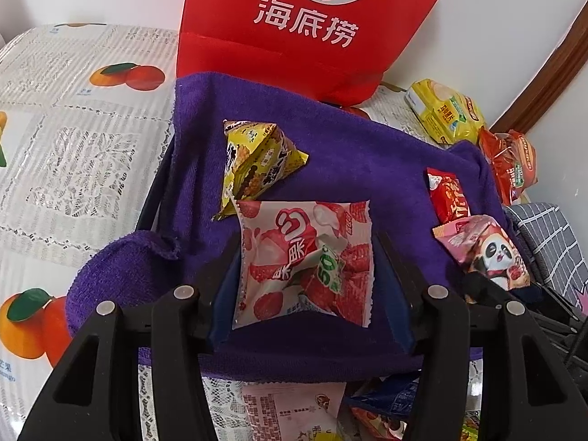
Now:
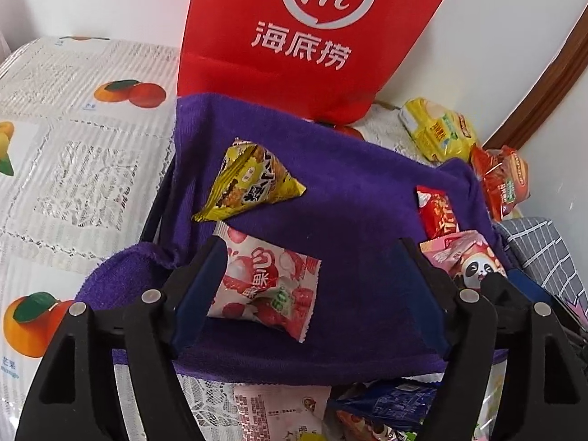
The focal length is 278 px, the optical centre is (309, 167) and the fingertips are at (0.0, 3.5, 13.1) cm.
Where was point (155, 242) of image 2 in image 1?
[153, 230]
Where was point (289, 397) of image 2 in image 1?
[301, 395]
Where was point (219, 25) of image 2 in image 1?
[219, 3]
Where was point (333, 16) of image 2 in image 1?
out of view
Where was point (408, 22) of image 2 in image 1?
[415, 0]
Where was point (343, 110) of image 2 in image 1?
[349, 91]
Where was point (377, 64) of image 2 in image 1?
[384, 43]
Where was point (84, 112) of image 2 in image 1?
[79, 97]
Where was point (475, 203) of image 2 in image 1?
[486, 186]
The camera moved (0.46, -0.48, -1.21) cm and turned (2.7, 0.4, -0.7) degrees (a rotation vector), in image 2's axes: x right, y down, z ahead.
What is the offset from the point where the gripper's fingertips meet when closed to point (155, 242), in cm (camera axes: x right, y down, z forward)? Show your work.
In image 1: (153, 230)
Lens distortion: too large to triangulate
Estimated depth ≈ 14.4 cm
Right of the camera ≈ -9.2 cm
Down from the camera ≈ 4.5 cm
Offset = (right, down, depth) - fingertips = (-9.2, 4.5, 14.4) - (0.0, 3.5, 13.1) = (-9.2, 1.0, 1.3) cm
Would closing now pinch that exact spot? no
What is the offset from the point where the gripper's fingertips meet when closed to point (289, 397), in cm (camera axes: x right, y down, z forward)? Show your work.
In image 1: (301, 395)
Lens distortion: too large to triangulate
Estimated depth ≈ 11.1 cm
Right of the camera ≈ -1.1 cm
Down from the camera ≈ 12.4 cm
Offset = (right, down, depth) - fingertips = (-1.1, 12.4, 11.1) - (0.0, 3.5, 13.1) = (-1.1, 8.9, -2.0) cm
Would closing now pinch that exact spot? no
